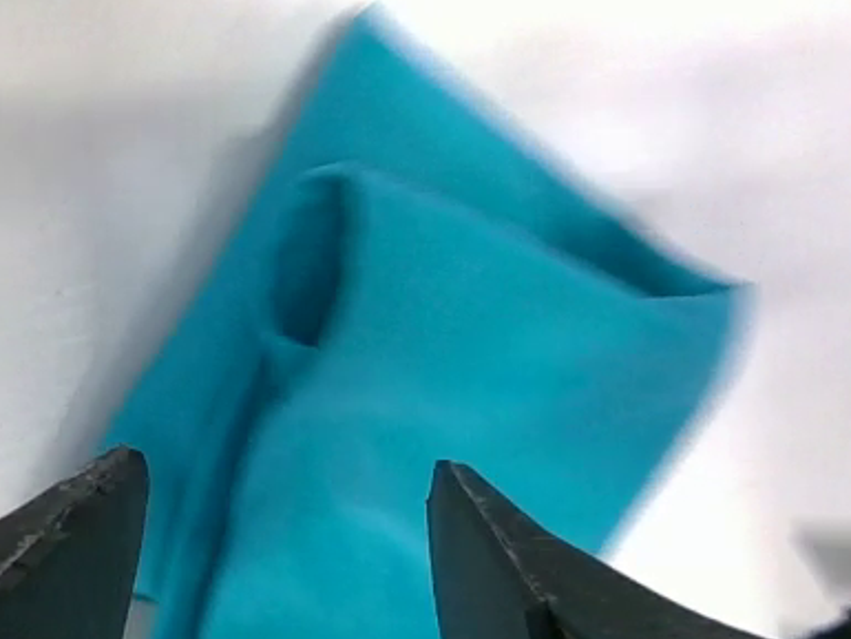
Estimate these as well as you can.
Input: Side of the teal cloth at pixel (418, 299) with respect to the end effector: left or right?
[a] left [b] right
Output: [b]
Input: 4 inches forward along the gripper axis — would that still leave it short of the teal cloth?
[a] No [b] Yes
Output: [a]
